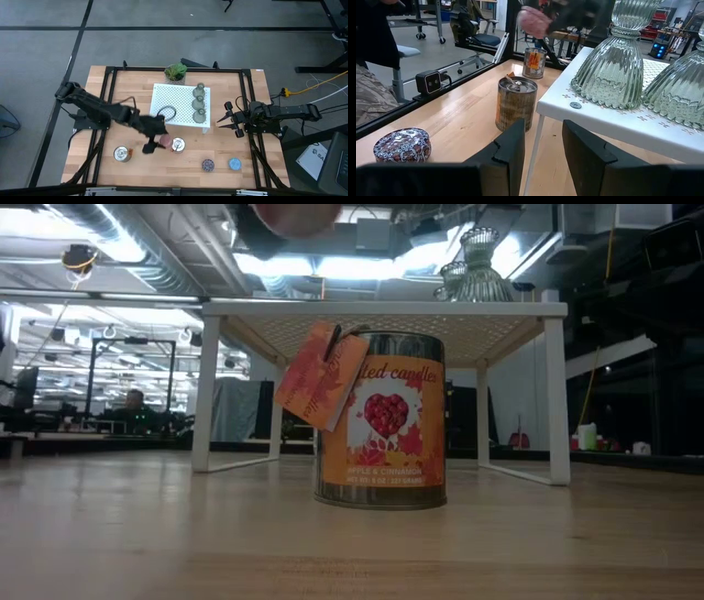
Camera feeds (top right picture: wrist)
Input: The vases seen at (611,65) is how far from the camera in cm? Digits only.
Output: 15.9
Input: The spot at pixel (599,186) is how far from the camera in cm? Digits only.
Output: 6.3
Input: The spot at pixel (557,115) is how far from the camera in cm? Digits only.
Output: 14.4
